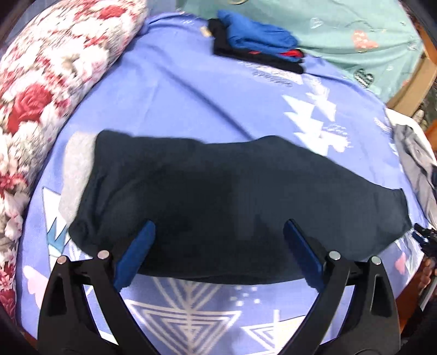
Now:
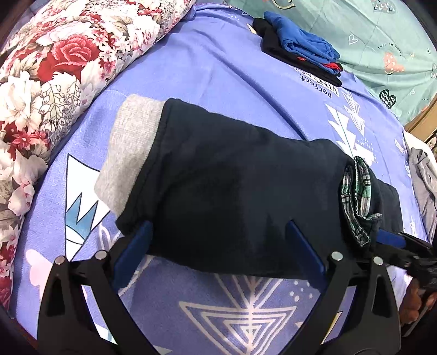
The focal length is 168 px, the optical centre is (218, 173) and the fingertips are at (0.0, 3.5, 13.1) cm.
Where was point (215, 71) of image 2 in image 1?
[160, 86]
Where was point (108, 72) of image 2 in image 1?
[64, 109]
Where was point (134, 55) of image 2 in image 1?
[87, 85]
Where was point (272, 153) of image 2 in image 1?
[198, 162]
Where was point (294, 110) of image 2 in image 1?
[239, 109]
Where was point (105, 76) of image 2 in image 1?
[63, 113]
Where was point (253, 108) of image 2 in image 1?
[194, 116]
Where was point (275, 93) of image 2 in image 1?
[219, 96]
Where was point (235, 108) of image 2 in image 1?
[176, 120]
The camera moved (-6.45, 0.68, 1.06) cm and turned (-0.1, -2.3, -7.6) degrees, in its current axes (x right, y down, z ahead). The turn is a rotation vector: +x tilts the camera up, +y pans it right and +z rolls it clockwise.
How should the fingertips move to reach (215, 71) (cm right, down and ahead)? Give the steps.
In image 1: (160, 86)
Lens distortion: too large to triangulate
Depth: about 24.3 cm
Right of the camera: about -0.4 cm
Down from the camera: about -17.0 cm
Offset = (right, down, depth) - fingertips = (-0.4, -17.0, 24.3) - (0.0, 3.5, 13.1) = (-0.4, -20.5, 11.2) cm
Between the fingers? no
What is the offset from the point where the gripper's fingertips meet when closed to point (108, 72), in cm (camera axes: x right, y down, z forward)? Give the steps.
In image 1: (64, 109)
Lens distortion: too large to triangulate
Depth: about 15.7 cm
Right of the camera: about -14.5 cm
Down from the camera: about -13.5 cm
Offset = (right, down, depth) - fingertips = (-14.5, -13.5, 15.7) - (0.0, 3.5, 13.1) = (-14.5, -17.0, 2.6) cm
Between the fingers? no
